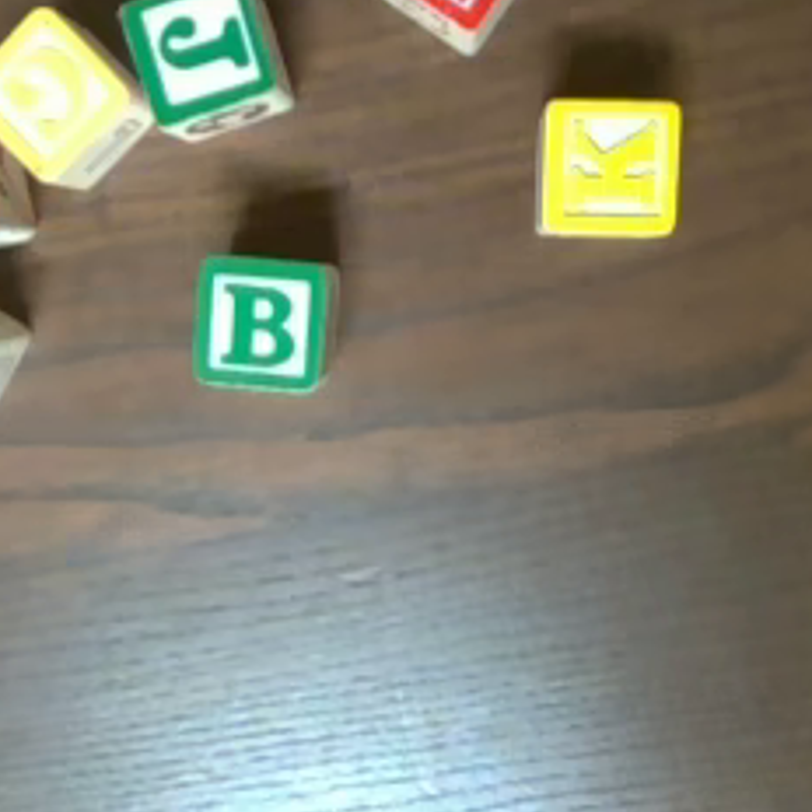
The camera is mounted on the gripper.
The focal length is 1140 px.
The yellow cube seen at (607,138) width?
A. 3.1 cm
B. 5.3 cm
A
